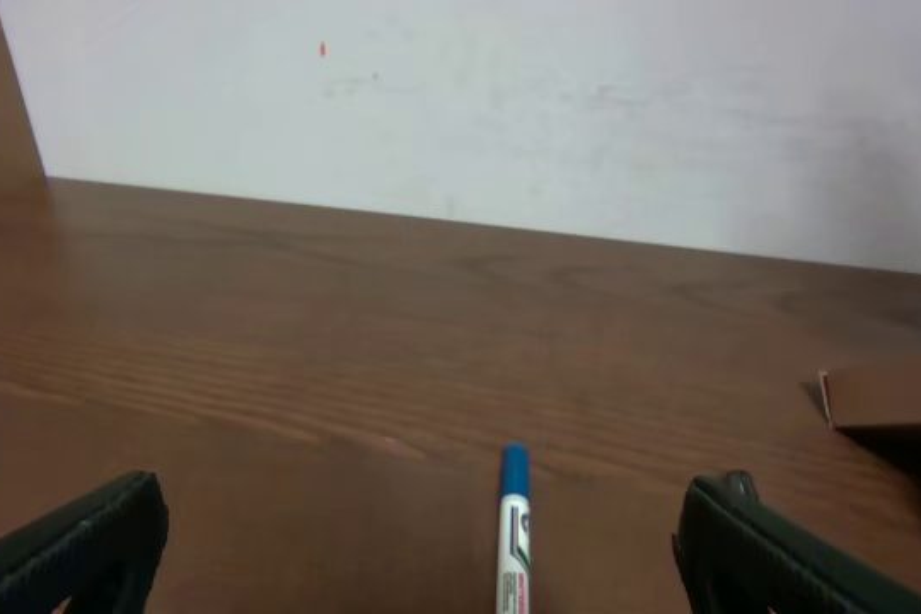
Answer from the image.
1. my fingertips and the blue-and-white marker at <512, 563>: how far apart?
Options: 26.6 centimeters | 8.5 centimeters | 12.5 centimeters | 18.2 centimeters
18.2 centimeters
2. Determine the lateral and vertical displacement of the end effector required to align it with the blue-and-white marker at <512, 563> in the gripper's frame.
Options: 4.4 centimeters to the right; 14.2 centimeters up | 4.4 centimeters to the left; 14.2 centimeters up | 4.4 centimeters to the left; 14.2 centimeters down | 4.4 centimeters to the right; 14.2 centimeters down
4.4 centimeters to the right; 14.2 centimeters down
